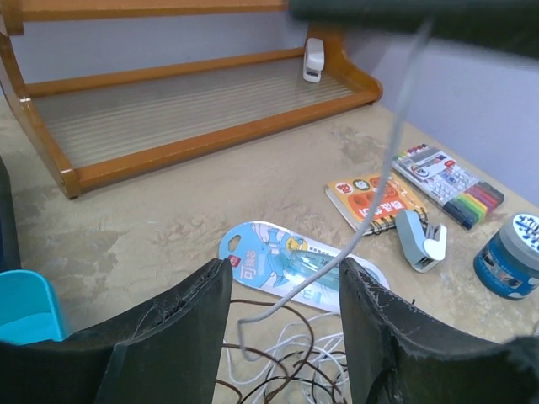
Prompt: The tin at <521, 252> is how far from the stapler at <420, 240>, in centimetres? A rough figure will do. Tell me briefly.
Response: The estimated distance from the tin at <521, 252> to the stapler at <420, 240> is 9 cm.

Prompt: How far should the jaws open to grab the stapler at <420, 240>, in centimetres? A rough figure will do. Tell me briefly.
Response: The span of the stapler at <420, 240> from edge to edge is 5 cm.

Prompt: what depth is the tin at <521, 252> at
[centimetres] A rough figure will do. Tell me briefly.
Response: Relative to the camera, the tin at <521, 252> sits at a depth of 35 cm.

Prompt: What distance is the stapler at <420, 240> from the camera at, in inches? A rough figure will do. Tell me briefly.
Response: The camera is separated from the stapler at <420, 240> by 15 in.

